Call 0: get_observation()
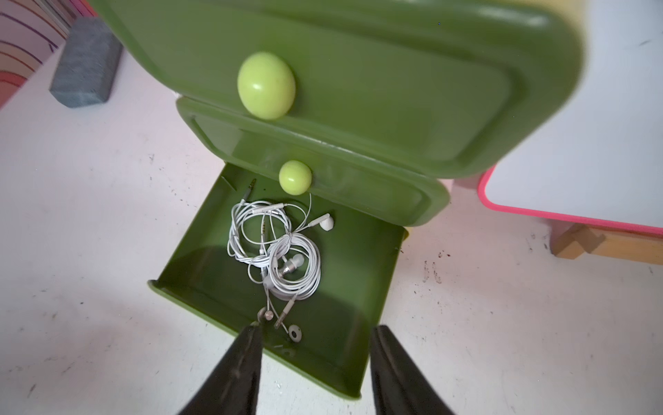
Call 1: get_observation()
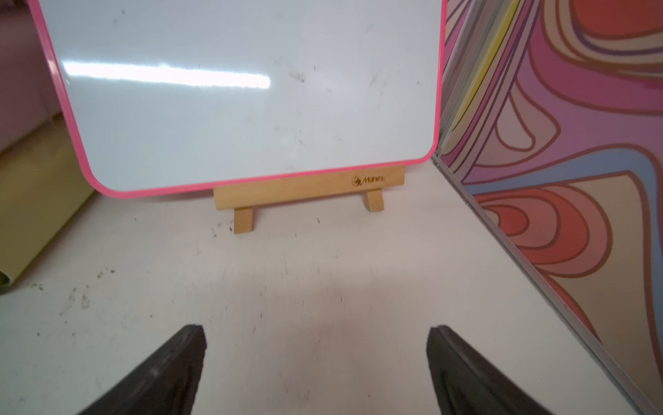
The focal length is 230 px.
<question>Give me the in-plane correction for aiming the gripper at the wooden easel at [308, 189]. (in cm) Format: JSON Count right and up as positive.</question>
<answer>{"right_cm": -1.3, "up_cm": 0.0}</answer>
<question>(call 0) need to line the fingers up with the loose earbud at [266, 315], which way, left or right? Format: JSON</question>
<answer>{"value": "left"}</answer>
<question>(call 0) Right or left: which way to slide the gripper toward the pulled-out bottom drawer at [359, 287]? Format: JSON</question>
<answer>{"value": "right"}</answer>
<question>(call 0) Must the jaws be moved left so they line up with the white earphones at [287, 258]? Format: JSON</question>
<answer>{"value": true}</answer>
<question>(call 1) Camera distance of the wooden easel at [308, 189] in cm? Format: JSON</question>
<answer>{"value_cm": 22.9}</answer>
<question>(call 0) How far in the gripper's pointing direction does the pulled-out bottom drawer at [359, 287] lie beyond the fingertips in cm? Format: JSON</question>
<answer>{"value_cm": 12.1}</answer>
